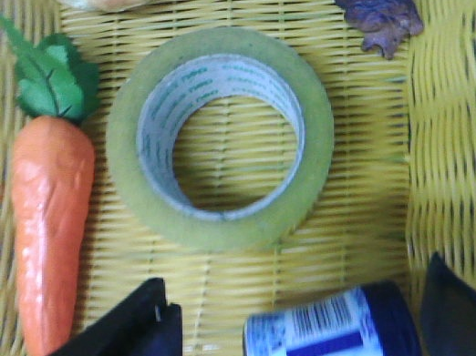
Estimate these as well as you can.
To line the toy carrot up horizontally with the tape in the image, which way should it not slide, left or right? -> Left.
If I want a cropped picture showing the tape without the toy carrot, should I cut from the left or right side? -> Left.
